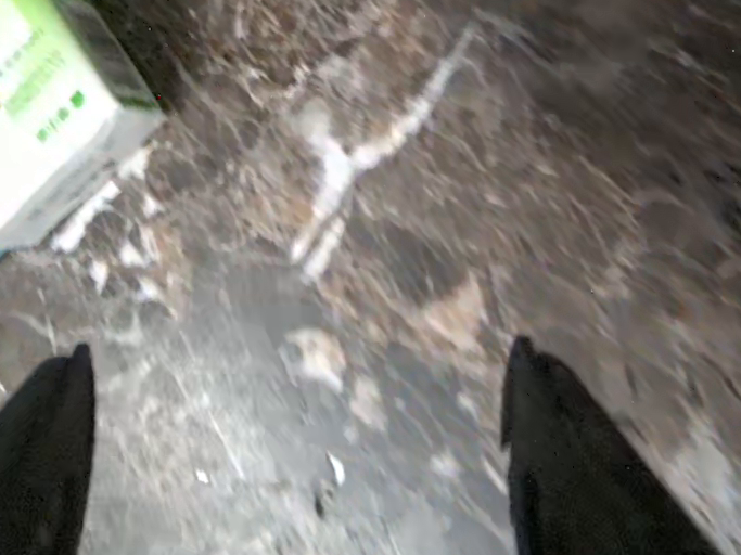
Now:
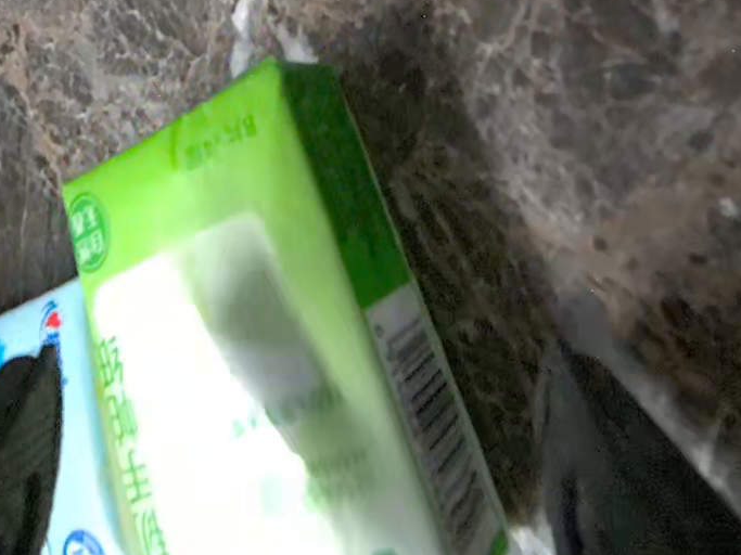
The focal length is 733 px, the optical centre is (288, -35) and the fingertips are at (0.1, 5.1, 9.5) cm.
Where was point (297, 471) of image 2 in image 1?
[24, 84]
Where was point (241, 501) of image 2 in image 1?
out of view
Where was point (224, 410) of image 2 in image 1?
out of view
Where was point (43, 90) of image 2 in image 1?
out of view
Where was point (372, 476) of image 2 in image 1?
[64, 60]
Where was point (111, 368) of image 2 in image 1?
out of view
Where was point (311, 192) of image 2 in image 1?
out of view
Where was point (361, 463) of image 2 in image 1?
[58, 57]
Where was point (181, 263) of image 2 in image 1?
out of view
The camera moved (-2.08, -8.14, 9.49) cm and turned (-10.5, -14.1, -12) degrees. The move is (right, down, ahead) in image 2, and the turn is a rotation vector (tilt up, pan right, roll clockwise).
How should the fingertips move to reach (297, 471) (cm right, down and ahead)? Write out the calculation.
Same point in image 1: (24, 84)
Lens distortion: small
Corrected for the turn = (24, 84) rotated by (10.5, 14.1, 12) degrees = (211, -89)
Disparity in y = -89 − 471 = -560 px
Pixels from centre = -89 − (-35) = -54 px
Depth = (focal length × move down − pixels from centre × move ahead) ÷ disparity = (733 × (-8.14) − (-54) × 9.49) ÷ (-560) = (-5966.62 − (-512.46)) ÷ (-560) = -5454.16 ÷ (-560) = 9.7 cm
Right of the camera ≈ 0.1 cm
Down from the camera ≈ 6.3 cm
Offset = (right, down, depth) − fingertips = (0.1, 6.3, 9.7) − (0.1, 5.1, 9.5) = (0.0, 1.2, 0.2) cm
Between the fingers? maybe
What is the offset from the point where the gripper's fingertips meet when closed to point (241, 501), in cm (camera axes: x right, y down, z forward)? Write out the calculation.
Same point in image 1: out of view, so can't triangulate
Depth ≈ 10.5 cm
Right of the camera ≈ -0.7 cm
Down from the camera ≈ 7.2 cm
Offset = (right, down, depth) − fingertips = (-0.7, 7.2, 10.5) − (0.1, 5.1, 9.5) = (-0.8, 2.1, 1.0) cm
Between the fingers? no
